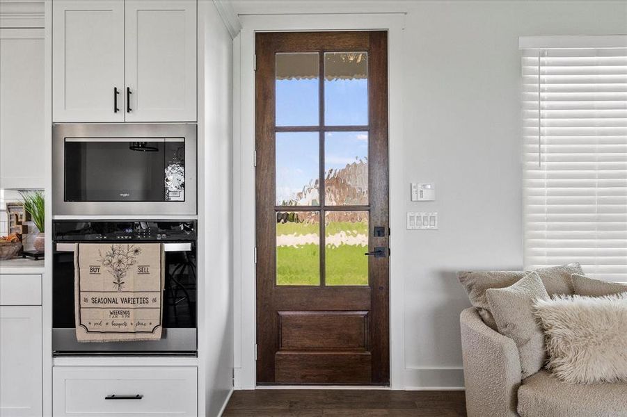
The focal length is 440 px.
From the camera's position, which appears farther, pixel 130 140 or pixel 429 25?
pixel 429 25

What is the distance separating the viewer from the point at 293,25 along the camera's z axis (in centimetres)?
285

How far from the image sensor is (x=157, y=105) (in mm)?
2199

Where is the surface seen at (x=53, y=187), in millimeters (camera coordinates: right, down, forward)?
(-1318, -108, 2205)

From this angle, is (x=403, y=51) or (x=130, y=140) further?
(x=403, y=51)

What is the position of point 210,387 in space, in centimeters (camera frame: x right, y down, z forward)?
(-54, 94, 228)

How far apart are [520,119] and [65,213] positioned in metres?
2.72

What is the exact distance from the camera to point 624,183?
2.81m

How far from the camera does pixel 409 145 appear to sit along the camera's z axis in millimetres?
2834

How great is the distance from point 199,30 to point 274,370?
6.92 ft

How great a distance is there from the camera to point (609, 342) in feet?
6.29

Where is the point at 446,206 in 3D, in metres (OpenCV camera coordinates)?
(0.86, -0.01, 2.83)

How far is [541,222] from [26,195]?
330 centimetres

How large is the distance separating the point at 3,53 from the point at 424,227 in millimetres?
2692

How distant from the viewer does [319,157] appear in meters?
2.90

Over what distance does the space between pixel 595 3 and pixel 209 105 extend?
8.32 feet

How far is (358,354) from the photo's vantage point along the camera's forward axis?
286 centimetres

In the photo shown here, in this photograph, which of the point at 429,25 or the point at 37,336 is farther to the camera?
the point at 429,25

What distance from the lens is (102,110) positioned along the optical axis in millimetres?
2215

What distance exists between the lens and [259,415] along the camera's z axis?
8.18 feet

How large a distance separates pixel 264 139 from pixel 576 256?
217 cm
